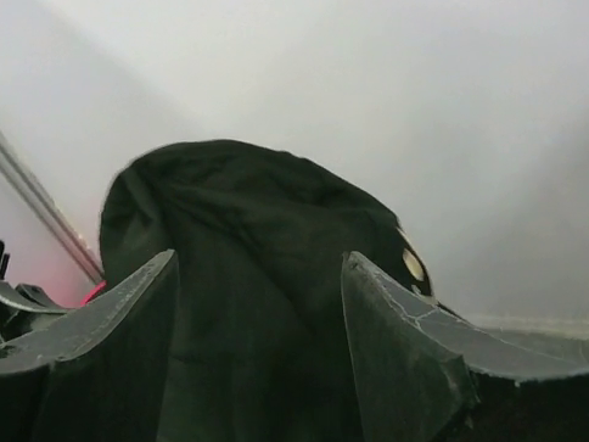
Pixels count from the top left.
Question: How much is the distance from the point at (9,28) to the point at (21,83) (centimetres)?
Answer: 8.6 cm

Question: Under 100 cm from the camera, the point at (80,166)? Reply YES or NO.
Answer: YES

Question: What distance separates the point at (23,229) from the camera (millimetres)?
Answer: 845 mm

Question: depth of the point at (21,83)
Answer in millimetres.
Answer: 647 mm

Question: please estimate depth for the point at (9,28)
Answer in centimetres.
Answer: 58.3 cm

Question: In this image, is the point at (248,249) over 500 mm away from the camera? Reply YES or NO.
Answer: NO

